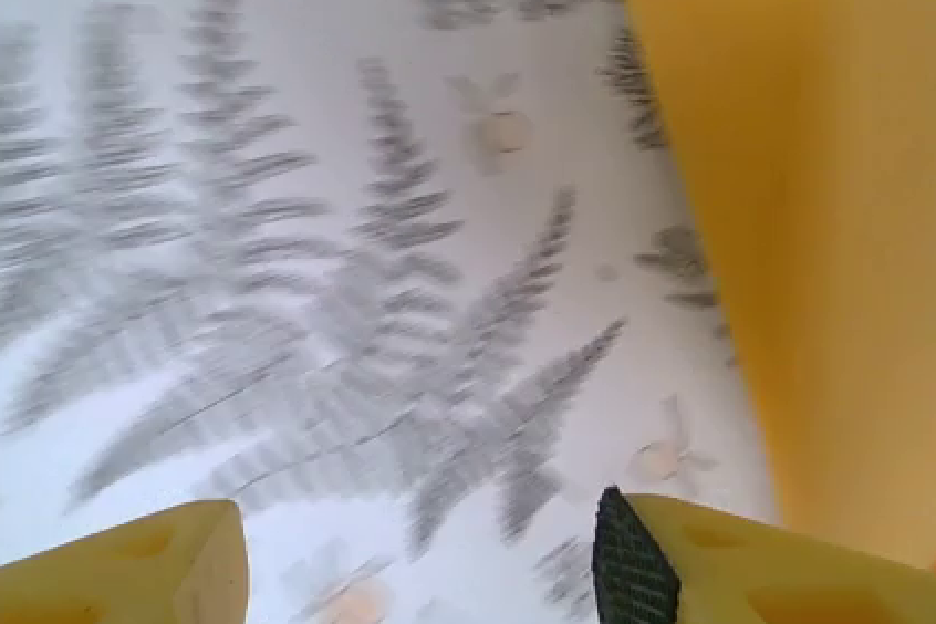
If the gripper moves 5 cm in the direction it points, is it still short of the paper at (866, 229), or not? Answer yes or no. Yes
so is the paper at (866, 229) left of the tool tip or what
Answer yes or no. No
